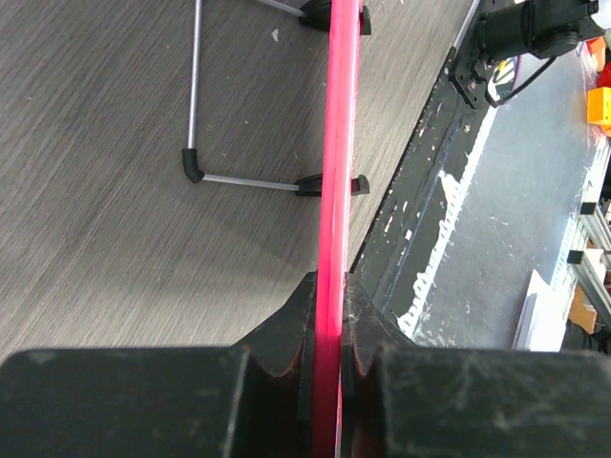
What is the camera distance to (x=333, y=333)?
0.090 metres

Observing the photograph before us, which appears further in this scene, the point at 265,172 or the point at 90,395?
the point at 265,172

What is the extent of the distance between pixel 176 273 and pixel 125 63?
150 mm

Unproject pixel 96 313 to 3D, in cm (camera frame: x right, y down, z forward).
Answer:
(-13.9, 5.7, 28.4)

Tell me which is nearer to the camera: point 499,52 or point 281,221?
point 281,221

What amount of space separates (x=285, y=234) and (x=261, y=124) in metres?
0.097

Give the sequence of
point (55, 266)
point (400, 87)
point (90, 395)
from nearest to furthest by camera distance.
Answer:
point (90, 395) → point (55, 266) → point (400, 87)

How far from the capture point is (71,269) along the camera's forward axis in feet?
0.900

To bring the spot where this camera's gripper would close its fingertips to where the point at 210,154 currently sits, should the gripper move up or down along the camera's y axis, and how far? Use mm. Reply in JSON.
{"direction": "up", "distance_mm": 77}

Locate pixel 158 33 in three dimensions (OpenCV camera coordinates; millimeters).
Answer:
(-104, -139, 300)

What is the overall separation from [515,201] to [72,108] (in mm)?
603

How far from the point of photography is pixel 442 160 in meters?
0.511

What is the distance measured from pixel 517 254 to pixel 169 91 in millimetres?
577

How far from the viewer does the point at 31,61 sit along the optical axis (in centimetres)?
25.7

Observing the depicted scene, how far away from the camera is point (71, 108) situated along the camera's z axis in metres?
0.270

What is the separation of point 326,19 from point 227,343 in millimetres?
302

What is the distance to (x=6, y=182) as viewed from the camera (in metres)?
0.252

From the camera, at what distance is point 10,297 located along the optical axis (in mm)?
256

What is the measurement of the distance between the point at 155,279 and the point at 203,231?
50mm

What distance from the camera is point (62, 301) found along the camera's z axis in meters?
0.272

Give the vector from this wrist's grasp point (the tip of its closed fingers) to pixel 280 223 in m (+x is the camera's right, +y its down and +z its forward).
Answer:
(-0.029, -0.023, 0.220)

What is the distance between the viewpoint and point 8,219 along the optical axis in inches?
9.99

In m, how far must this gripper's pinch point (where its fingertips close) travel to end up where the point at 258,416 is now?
0.110

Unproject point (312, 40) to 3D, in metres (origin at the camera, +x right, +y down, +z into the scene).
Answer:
(0.007, -0.174, 0.382)

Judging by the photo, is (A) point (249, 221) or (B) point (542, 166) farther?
(B) point (542, 166)

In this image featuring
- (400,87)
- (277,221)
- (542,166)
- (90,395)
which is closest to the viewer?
(90,395)

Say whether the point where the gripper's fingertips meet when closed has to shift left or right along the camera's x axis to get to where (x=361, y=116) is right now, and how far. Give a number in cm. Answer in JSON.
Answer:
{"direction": "right", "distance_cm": 5.1}
